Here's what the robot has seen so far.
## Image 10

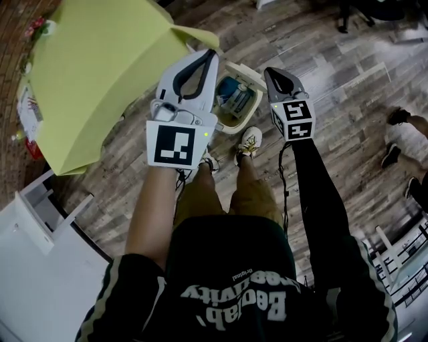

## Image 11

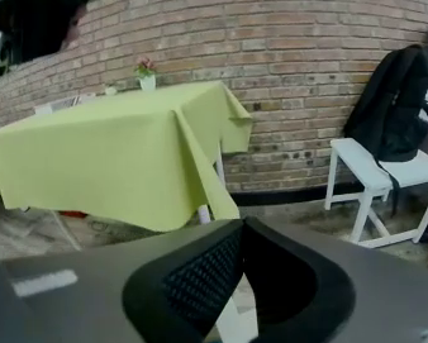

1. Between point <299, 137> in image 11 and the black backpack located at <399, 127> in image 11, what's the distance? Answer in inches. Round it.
19in
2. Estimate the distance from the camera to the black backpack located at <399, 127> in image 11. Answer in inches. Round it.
20in
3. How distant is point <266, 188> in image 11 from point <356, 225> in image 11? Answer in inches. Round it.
22in
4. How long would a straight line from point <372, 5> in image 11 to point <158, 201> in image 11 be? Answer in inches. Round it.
47in
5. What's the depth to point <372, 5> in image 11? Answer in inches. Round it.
19in
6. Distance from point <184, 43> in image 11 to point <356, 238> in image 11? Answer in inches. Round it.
45in
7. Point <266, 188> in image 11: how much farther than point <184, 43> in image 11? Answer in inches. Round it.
13in
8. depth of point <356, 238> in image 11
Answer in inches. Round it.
25in
